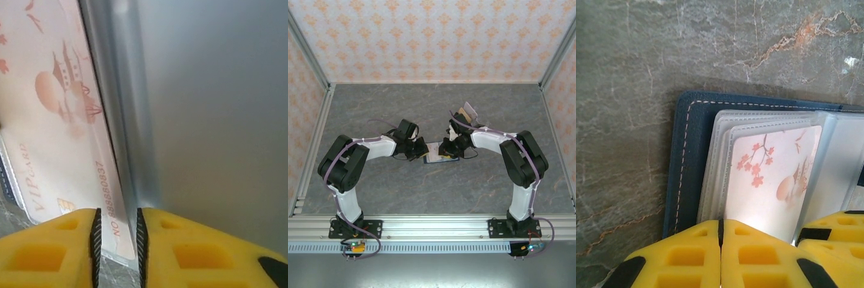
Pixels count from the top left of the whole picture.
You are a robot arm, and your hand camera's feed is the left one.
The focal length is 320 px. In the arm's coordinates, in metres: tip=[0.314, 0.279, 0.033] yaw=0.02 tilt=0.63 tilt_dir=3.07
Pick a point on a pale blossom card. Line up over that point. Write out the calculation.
Pale blossom card: pixel (45, 112)
Spot straight below the gripper: (135, 206)
Error right in the picture: about -0.031 m
Error up in the picture: about 0.026 m
Picture right, in the arm's axes = (cos(yaw), sin(yaw)) = (cos(0.02), sin(0.02)) = (1.000, 0.020)
Picture up, in the arm's axes = (-sin(yaw), cos(yaw)) = (-0.020, 1.000)
Move = error right * picture right + error up * picture up = -0.031 * (1.000, 0.020) + 0.026 * (-0.020, 1.000) = (-0.032, 0.025) m
Target = tip + move = (0.314, 0.279) + (-0.032, 0.025) = (0.282, 0.304) m
Length of the move = sqrt((-0.032)^2 + 0.025^2) = 0.041 m
Lined up already (within 0.02 m)? 0.041 >= 0.02, so no
